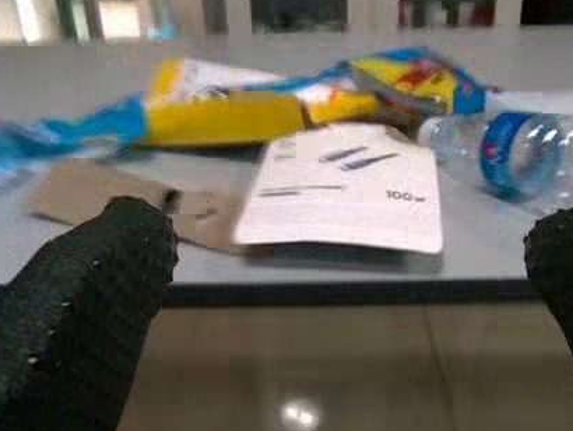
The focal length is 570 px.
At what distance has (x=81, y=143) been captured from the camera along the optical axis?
0.398m

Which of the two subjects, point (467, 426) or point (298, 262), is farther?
point (467, 426)

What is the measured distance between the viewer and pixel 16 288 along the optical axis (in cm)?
7.0

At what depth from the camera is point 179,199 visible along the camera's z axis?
332mm

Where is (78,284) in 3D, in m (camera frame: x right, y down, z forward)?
(-0.025, 0.008, 0.071)

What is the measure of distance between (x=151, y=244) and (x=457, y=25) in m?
1.318

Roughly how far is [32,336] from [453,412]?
1043 millimetres

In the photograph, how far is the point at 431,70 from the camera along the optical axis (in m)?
0.413

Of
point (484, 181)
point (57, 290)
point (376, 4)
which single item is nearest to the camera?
point (57, 290)

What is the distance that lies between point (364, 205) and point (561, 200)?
11.1cm

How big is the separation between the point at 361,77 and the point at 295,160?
0.423 ft

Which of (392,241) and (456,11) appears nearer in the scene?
(392,241)

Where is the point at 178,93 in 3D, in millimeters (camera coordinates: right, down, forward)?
(-89, -102, 465)

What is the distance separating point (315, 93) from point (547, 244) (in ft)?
1.124

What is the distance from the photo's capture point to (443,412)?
100.1 centimetres

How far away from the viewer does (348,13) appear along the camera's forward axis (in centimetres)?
124.7

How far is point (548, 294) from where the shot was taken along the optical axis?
0.315 feet

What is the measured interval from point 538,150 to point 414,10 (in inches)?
41.65

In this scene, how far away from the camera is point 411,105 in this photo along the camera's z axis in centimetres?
38.8

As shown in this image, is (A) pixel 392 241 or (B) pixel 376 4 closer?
(A) pixel 392 241

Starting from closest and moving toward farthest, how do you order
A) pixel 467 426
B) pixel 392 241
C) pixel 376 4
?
1. pixel 392 241
2. pixel 467 426
3. pixel 376 4

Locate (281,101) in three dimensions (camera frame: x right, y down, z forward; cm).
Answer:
(-0.3, -7.3, 35.4)

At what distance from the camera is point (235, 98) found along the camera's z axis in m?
0.370
